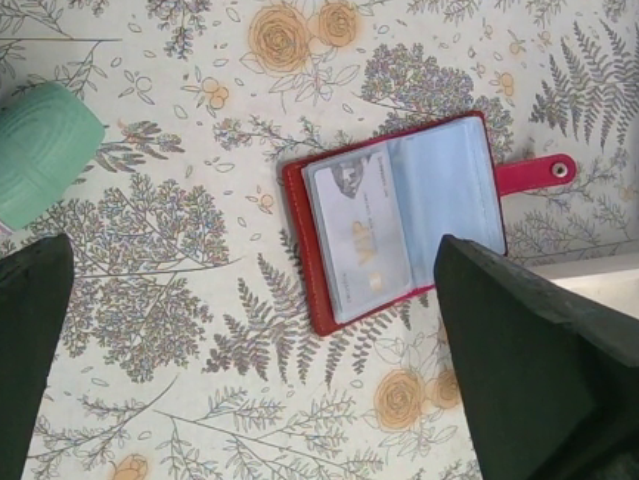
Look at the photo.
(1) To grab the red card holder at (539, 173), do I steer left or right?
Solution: Easy: right.
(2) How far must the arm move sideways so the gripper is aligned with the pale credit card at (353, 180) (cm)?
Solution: 5.3 cm to the right or so.
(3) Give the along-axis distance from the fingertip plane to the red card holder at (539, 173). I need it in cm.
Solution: Around 19.8 cm forward.
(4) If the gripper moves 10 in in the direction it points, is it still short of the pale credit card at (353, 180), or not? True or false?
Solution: false
